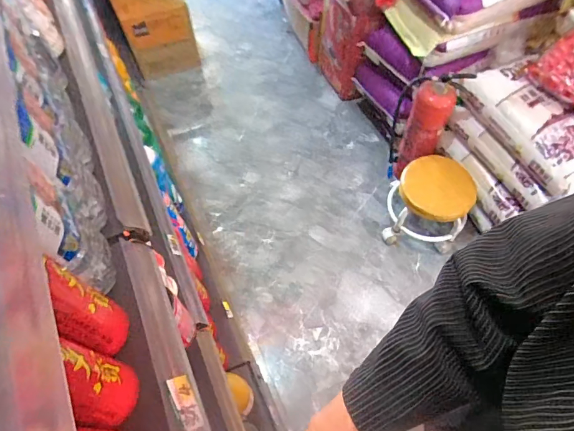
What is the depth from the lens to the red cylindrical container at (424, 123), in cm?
137.7
